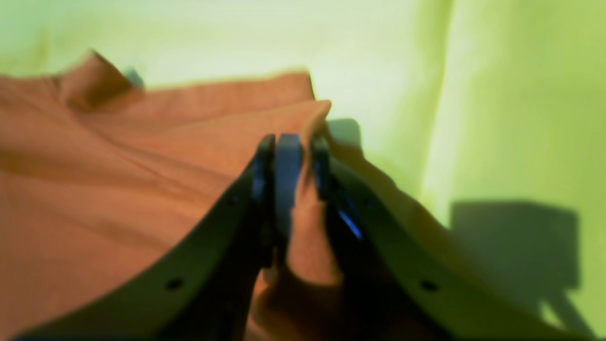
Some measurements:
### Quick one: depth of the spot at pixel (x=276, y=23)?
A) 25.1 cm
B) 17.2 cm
B)

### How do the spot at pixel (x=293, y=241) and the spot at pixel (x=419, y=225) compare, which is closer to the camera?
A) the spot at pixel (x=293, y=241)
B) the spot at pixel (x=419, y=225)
A)

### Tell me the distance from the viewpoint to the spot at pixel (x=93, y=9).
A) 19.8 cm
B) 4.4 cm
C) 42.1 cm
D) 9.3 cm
A)

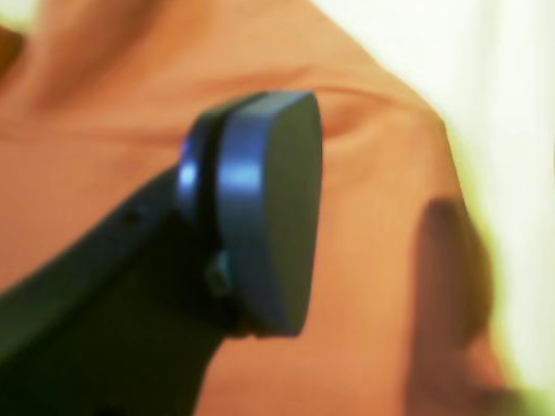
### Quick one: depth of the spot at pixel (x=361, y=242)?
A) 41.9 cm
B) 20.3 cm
B)

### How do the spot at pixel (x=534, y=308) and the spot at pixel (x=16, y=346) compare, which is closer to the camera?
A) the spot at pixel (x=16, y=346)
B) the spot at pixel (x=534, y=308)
A)

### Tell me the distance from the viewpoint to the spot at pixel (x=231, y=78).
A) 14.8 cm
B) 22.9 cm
B)

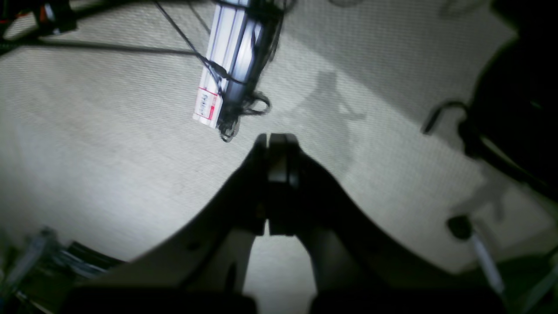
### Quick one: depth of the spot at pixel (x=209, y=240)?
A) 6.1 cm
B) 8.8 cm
A)

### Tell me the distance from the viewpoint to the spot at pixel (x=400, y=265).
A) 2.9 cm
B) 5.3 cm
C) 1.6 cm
B)

